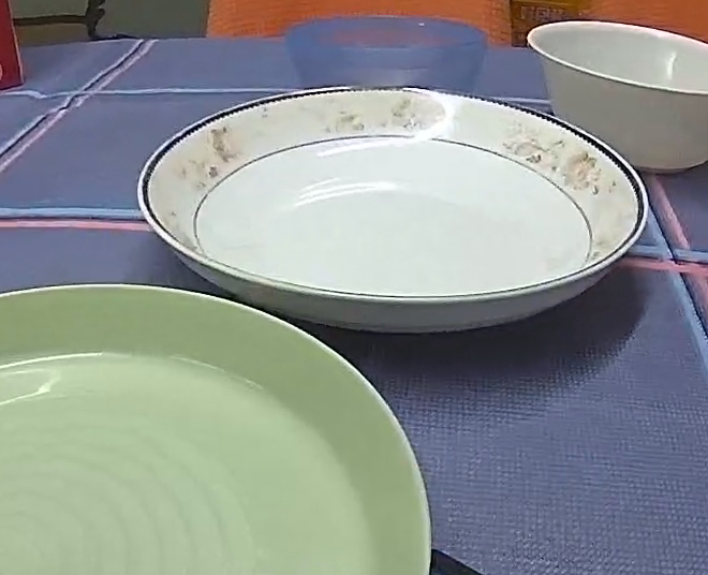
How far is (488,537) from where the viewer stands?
175 mm

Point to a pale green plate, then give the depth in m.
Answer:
(156, 492), 0.154 m

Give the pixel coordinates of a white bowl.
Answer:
(644, 90)

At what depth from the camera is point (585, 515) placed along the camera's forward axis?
0.593ft

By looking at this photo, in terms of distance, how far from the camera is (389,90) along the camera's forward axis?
0.349 meters

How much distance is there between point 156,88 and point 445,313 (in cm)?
30.2

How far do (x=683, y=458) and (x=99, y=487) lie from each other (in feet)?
0.485

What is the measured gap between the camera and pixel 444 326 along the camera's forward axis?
0.216 metres

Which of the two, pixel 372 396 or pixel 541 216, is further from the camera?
pixel 541 216

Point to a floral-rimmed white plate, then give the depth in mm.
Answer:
[392, 203], 313 mm

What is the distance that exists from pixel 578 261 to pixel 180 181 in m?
0.145

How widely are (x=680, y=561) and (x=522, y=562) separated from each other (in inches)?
1.56

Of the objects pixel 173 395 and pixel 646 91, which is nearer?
pixel 173 395

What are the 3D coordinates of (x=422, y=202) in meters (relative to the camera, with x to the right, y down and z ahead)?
(0.027, -0.033, 0.313)

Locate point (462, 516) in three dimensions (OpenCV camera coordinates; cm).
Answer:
(2.7, 5.2, 18.0)

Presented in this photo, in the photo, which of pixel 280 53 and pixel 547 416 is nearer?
pixel 547 416

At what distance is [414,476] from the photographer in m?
0.140

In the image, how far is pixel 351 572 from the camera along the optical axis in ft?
0.442

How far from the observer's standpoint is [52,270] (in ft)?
0.894

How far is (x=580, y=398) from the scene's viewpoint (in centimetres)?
21.8

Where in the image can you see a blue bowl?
(386, 47)
